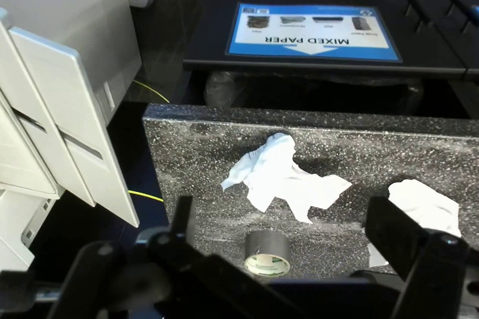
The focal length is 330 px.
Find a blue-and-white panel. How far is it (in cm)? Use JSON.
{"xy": [316, 33], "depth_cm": 61.0}
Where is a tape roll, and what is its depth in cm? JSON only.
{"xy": [267, 253], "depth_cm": 57.9}
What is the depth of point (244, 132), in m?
0.409
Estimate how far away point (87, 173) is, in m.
0.477
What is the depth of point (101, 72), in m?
1.027
